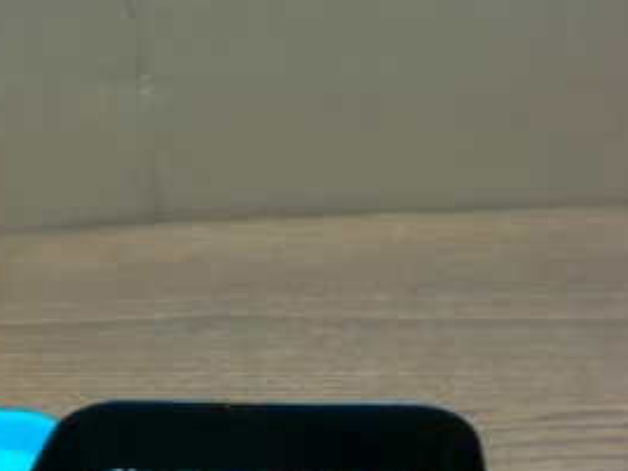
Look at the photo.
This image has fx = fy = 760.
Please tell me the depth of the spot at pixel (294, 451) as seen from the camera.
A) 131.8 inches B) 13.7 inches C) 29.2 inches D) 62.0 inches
B
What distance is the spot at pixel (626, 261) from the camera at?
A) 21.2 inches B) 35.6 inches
A
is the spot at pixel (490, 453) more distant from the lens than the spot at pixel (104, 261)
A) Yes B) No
B
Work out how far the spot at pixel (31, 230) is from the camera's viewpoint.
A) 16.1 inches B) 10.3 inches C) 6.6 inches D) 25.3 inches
D
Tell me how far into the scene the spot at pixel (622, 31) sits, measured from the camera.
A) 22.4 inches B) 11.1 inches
A
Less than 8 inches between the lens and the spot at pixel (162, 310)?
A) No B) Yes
A
